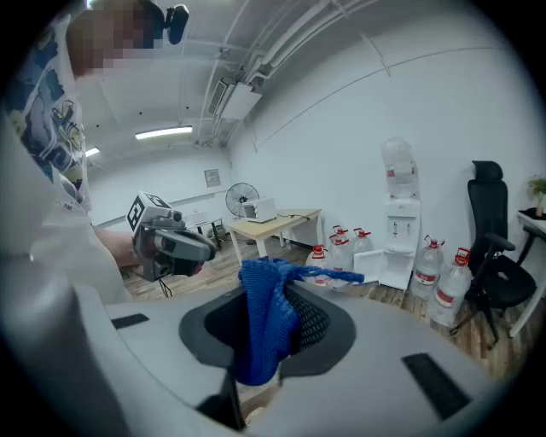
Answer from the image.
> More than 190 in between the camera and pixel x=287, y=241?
Nope.
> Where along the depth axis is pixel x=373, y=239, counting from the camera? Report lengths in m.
That's 1.30 m.
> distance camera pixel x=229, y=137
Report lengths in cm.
It's 372 cm away.
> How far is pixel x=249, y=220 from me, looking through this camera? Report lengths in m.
Close to 1.75 m.
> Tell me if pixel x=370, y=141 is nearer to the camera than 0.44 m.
Nope.
